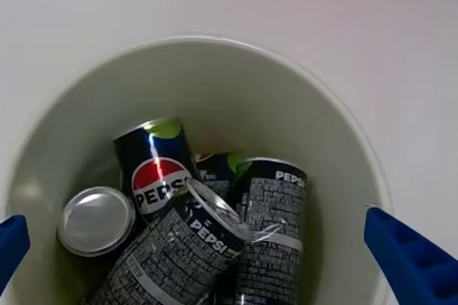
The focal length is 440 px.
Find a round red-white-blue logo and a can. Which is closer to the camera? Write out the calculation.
Round red-white-blue logo: at (152, 184), depth ≈ 29.6 cm
Can: at (264, 286), depth ≈ 25.9 cm
Comparison: 25.9 < 29.6
Answer: can
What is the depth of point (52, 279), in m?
0.26
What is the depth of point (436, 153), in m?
0.49
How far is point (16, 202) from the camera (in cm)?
23.1
